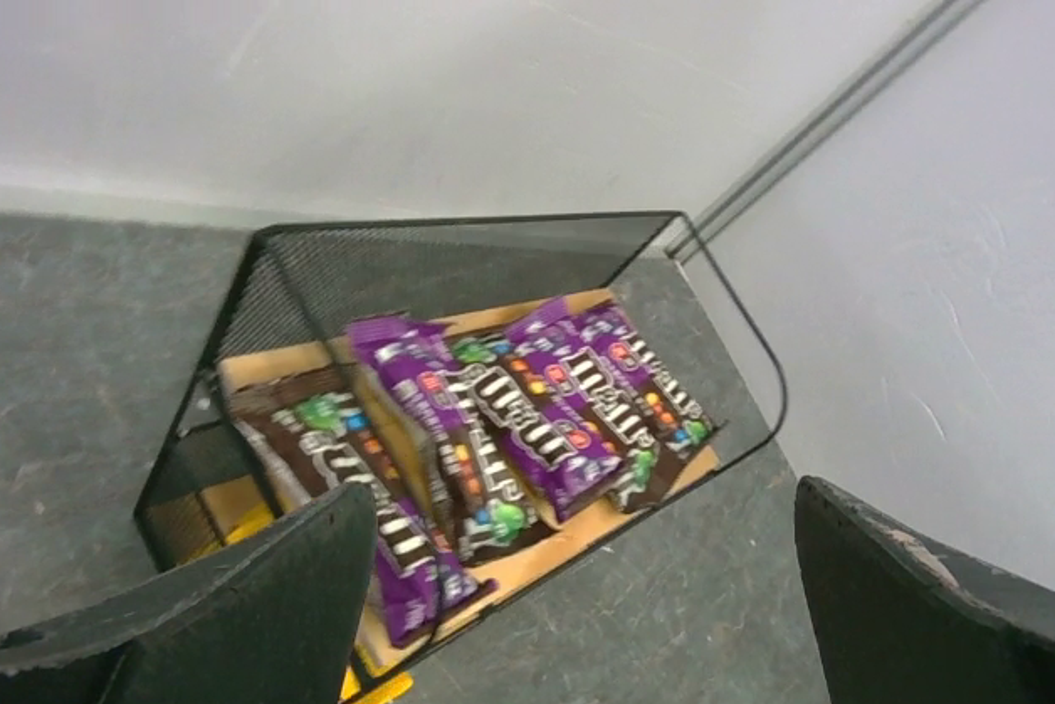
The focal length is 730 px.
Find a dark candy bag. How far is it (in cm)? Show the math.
Position in the image: (493, 525)
Endpoints: (386, 319), (511, 553)
Span in pixels = √((511 - 386)² + (553 - 319)²) = 265 px
True span ≈ 12.6 cm
Depth = focal length × true span / span in pixels = 730 × 12.6 / 265 = 34.7 cm
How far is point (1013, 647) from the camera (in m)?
0.074
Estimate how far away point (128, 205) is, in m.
0.516
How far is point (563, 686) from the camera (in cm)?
53.6
